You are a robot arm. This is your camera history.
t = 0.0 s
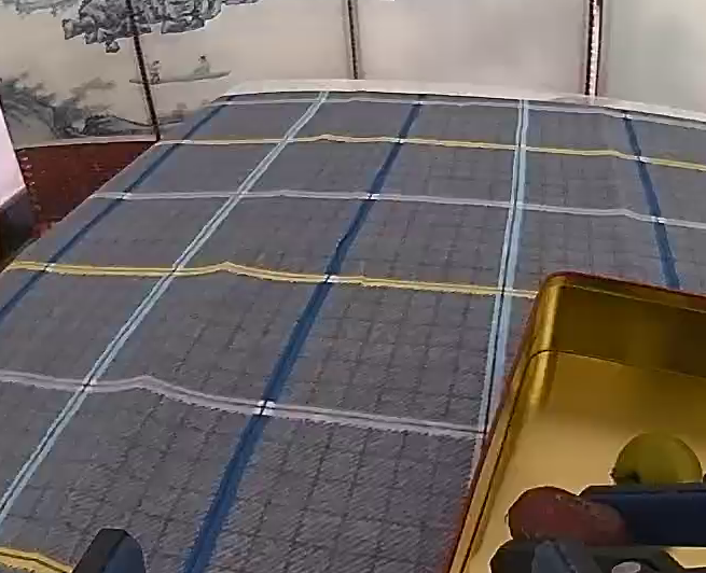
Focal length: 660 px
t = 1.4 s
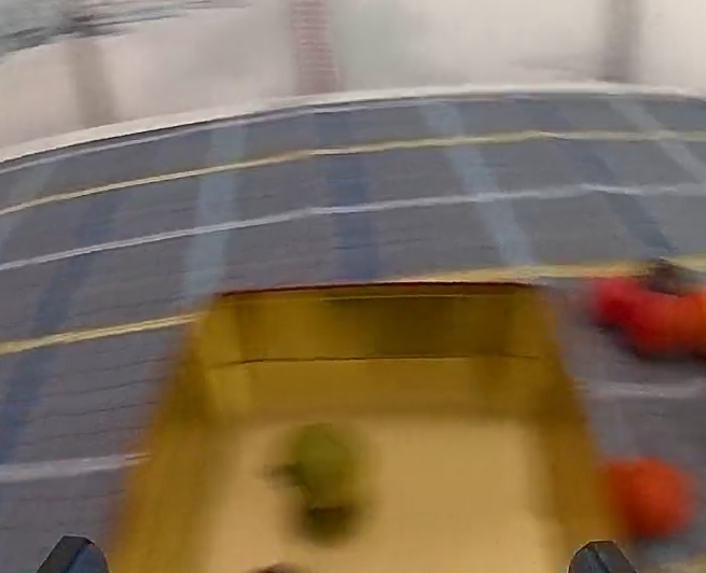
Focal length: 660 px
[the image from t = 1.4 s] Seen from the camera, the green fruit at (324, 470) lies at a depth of 259 mm.
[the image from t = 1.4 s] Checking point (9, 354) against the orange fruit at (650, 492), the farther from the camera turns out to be point (9, 354).
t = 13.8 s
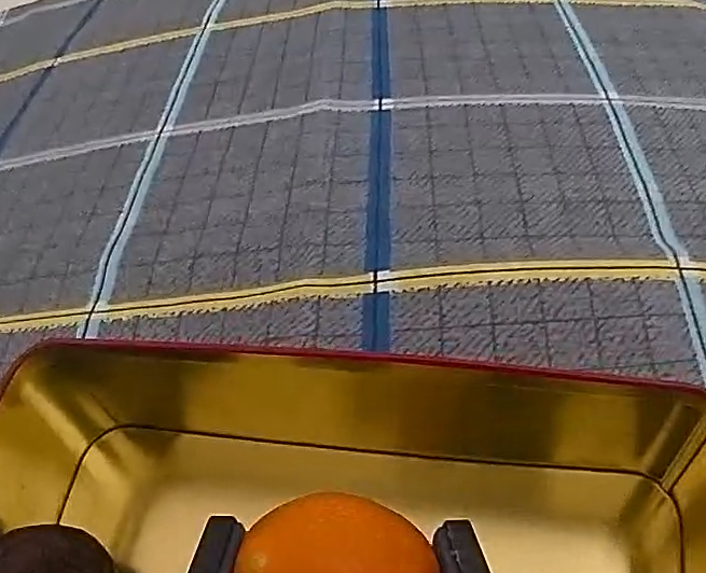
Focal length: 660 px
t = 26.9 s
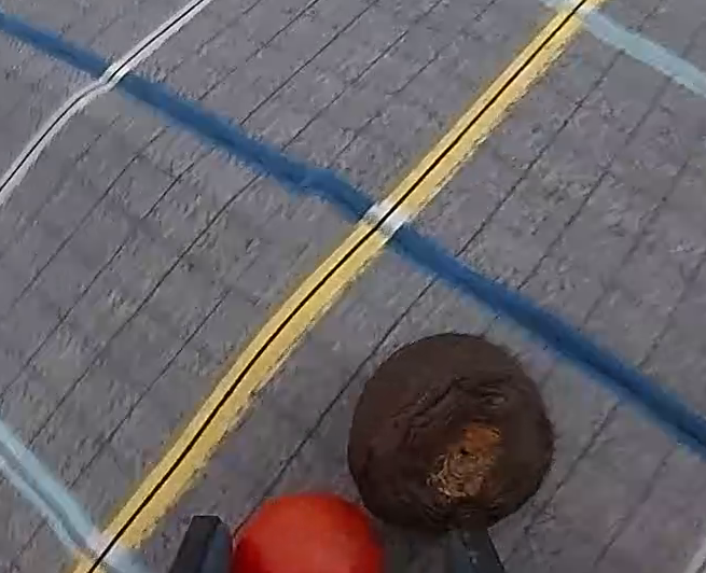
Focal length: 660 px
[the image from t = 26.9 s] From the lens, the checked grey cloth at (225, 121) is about 185 mm away.
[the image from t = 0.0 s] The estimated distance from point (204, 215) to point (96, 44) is 1145 mm.
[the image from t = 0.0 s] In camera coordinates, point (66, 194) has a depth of 1675 mm.
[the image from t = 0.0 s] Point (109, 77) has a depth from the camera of 1425 mm.
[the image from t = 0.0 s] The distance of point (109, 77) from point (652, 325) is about 1431 mm.
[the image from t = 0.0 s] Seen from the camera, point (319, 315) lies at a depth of 365 mm.
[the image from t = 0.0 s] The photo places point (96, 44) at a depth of 1381 mm.
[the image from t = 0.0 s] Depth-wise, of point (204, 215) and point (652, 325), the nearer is point (652, 325).
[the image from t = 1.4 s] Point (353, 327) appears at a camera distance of 334 mm.
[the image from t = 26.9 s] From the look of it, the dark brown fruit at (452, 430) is 116 mm from the camera.
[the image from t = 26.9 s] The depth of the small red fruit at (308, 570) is 107 mm.
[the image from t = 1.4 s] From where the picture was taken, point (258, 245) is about 459 mm away.
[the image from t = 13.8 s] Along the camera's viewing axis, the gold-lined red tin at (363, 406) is 154 mm out.
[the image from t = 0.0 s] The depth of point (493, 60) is 1057 mm.
